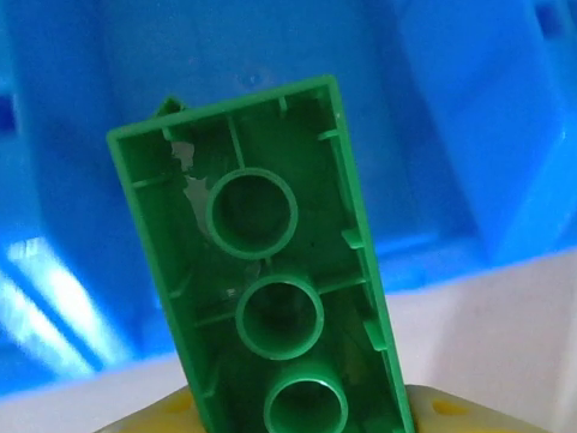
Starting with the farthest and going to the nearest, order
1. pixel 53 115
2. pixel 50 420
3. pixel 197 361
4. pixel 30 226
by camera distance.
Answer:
1. pixel 50 420
2. pixel 53 115
3. pixel 30 226
4. pixel 197 361

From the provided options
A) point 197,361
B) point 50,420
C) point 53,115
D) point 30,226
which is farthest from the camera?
point 50,420

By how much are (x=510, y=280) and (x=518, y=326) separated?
0.92 inches

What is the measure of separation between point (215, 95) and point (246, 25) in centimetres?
3.9

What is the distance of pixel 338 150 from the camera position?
0.075m

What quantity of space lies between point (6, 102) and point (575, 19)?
0.147 metres

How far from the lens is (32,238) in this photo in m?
0.107

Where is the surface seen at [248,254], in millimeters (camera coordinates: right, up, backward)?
(-6, -6, -76)

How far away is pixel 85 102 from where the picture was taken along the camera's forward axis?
16.8cm

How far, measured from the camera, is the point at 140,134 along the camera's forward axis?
0.243 feet

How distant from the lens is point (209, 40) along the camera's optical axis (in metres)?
0.232

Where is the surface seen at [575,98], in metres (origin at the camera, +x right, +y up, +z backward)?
(0.077, 0.031, -0.123)

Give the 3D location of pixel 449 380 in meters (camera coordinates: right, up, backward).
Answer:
(0.077, -0.079, -0.218)

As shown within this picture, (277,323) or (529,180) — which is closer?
(277,323)

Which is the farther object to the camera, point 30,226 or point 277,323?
point 30,226

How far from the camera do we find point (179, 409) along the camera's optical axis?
3.17 inches

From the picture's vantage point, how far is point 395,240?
0.223 meters

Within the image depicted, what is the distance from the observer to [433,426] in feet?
0.232

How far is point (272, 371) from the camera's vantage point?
85 millimetres

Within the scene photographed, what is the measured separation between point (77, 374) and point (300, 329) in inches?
3.96

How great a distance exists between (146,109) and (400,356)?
0.165 meters

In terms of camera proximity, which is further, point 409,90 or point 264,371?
point 409,90

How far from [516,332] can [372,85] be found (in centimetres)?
14.2
